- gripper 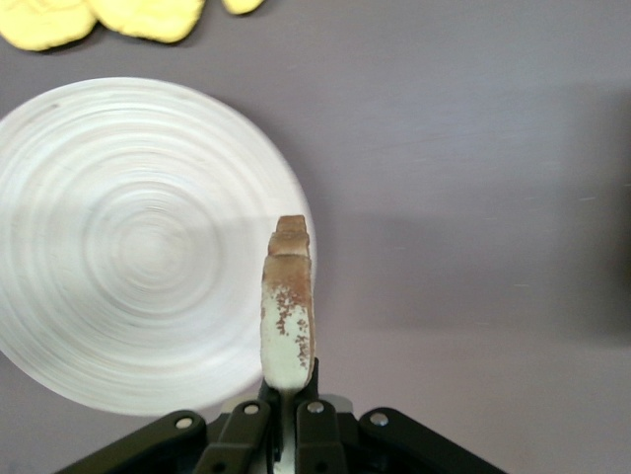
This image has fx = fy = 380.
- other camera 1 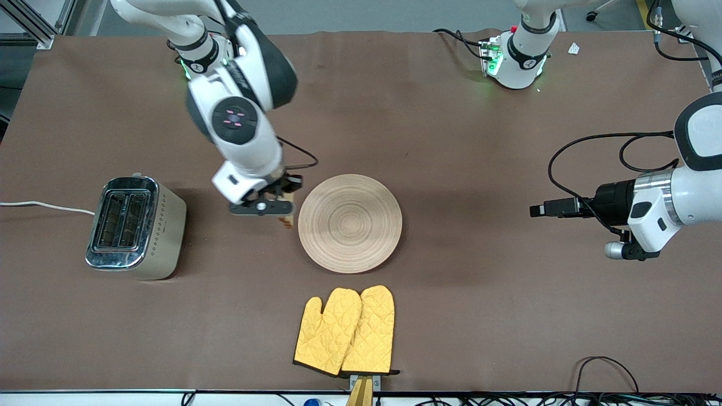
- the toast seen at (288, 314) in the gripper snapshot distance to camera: 0.135 metres
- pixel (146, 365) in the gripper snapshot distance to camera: 0.367 metres
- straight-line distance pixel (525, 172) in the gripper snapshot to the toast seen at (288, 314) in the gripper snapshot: 0.336 metres
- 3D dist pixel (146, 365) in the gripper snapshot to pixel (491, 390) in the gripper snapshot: 0.364 metres
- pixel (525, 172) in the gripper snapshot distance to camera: 0.375 metres
